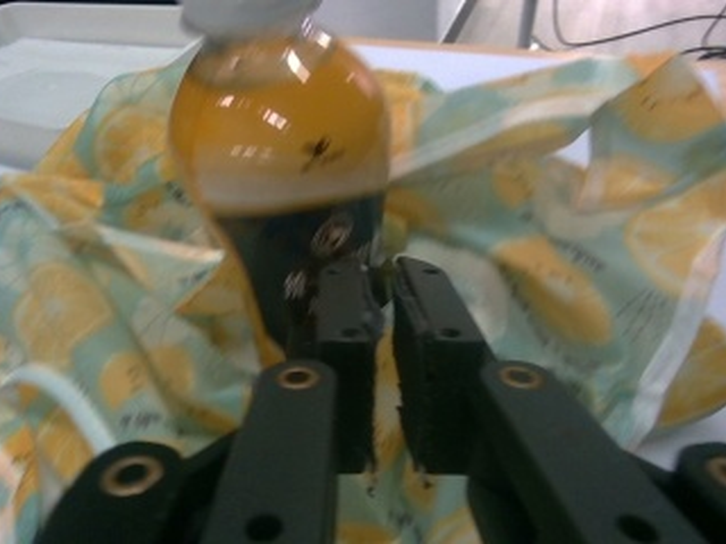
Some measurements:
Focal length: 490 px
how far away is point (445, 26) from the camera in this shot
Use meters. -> Roughly 1.767 m.
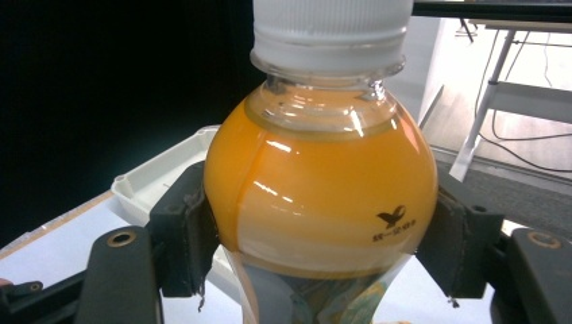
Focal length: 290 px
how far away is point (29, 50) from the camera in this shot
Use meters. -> Roughly 0.853 m.
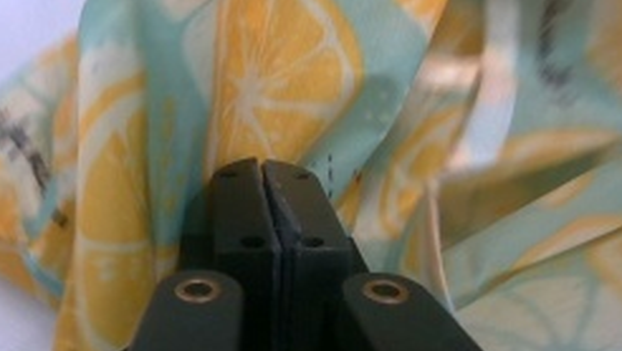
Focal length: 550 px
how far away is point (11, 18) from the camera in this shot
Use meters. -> Roughly 0.145 m.
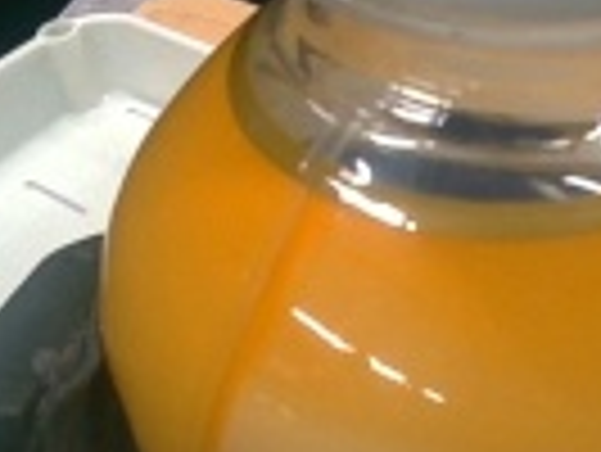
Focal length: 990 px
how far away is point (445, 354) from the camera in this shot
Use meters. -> Roughly 0.060 m.
